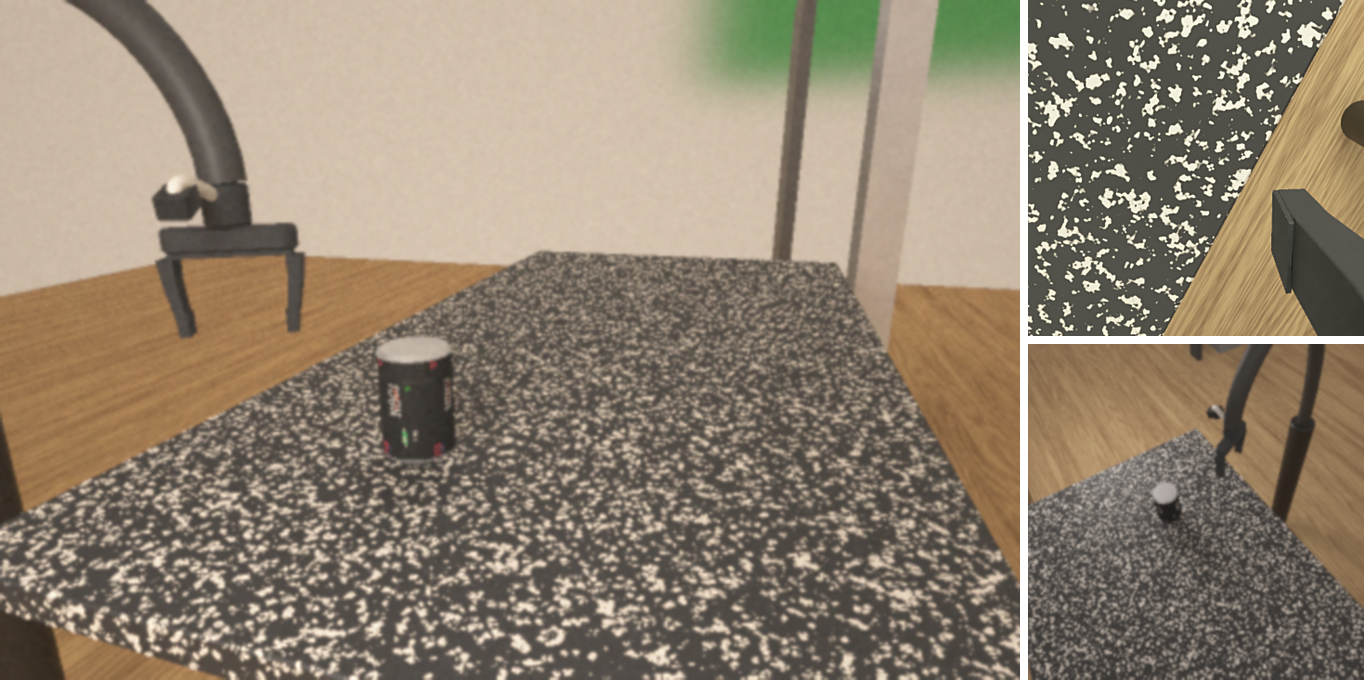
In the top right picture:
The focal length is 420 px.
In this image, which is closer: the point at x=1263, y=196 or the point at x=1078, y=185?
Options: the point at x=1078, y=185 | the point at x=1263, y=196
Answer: the point at x=1078, y=185
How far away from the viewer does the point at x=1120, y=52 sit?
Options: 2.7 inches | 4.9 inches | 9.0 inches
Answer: 9.0 inches
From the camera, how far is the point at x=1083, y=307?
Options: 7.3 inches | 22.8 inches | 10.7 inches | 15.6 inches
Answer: 10.7 inches
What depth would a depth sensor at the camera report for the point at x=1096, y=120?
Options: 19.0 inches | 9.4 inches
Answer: 9.4 inches
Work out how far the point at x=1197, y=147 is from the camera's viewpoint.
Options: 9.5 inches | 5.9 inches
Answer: 9.5 inches
